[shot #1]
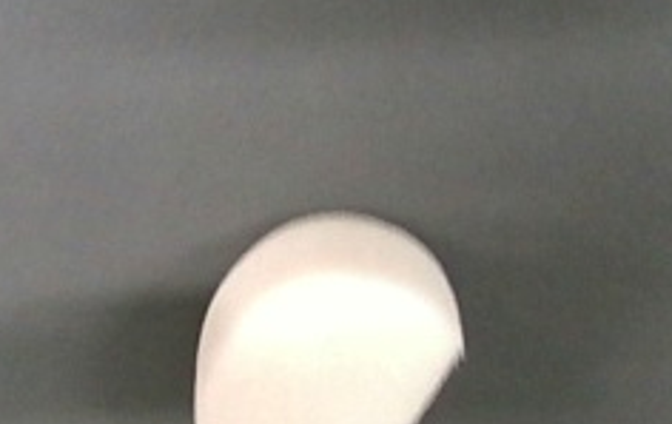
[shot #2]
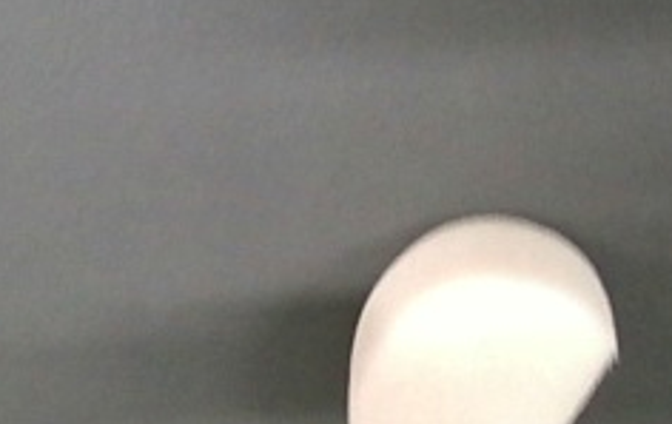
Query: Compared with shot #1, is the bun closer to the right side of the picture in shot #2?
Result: yes
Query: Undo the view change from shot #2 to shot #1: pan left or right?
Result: left
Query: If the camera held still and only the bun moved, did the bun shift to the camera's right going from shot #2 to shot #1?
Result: no
